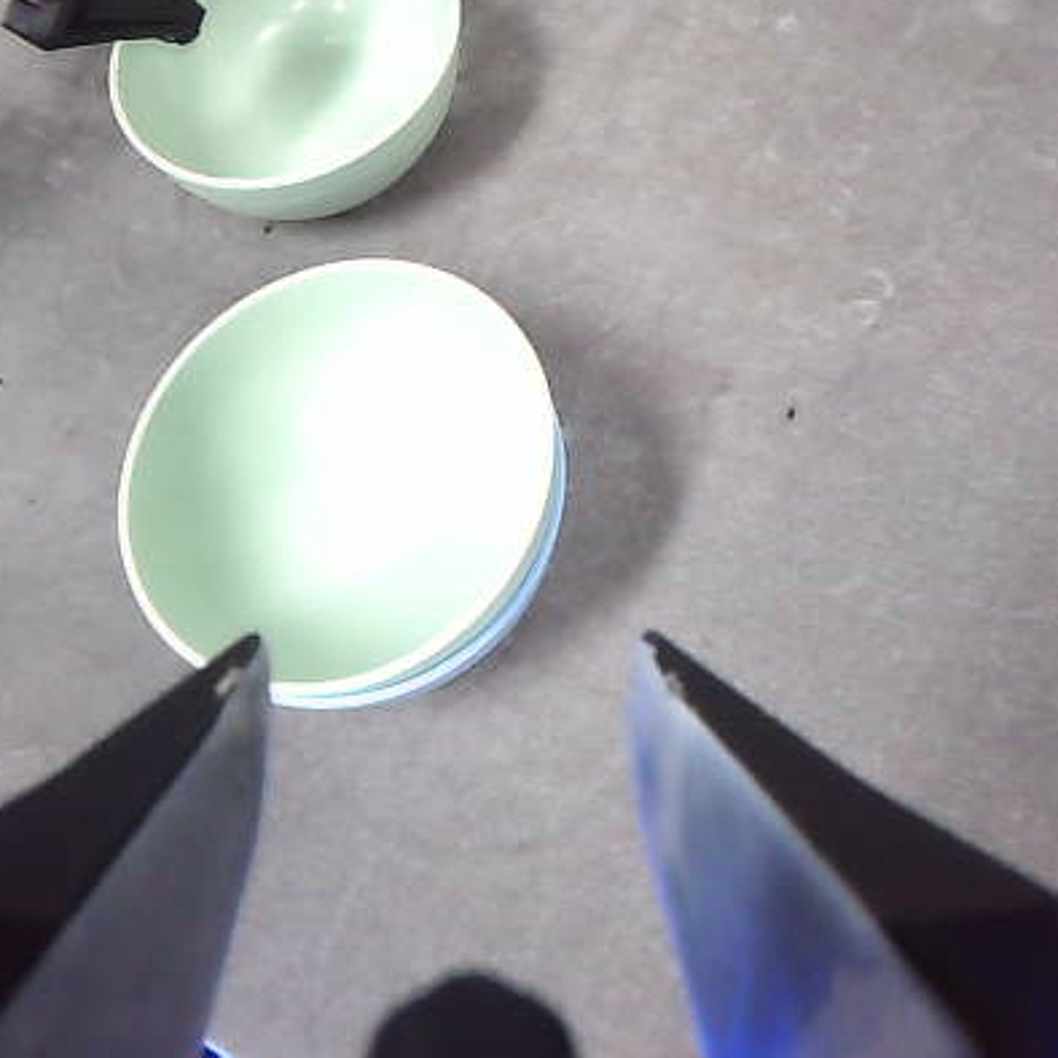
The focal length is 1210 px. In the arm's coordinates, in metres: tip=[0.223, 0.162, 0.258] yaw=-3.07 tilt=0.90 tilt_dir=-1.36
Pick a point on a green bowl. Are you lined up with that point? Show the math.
Green bowl: pixel (310, 92)
Spot straight below the gripper: (597, 949)
Gap right in the picture ~ -0.101 m
Gap up in the picture ~ 0.330 m
Picture right, in the arm's axes = (cos(yaw), sin(yaw)) = (cos(-3.07), sin(-3.07)) = (-0.997, -0.072)
Picture up, in the arm's axes = (-sin(yaw), cos(yaw)) = (0.072, -0.997)
Move = gap right * picture right + gap up * picture up = -0.101 * (-0.997, -0.072) + 0.330 * (0.072, -0.997) = (0.124, -0.322) m
Goal = tip + move = (0.223, 0.162) + (0.124, -0.322) = (0.347, -0.160) m
Distance to move = sqrt(0.124**2 + (-0.322)**2) = 0.345 m
Lined up (within 0.02 m)? 0.345 >= 0.02, so no
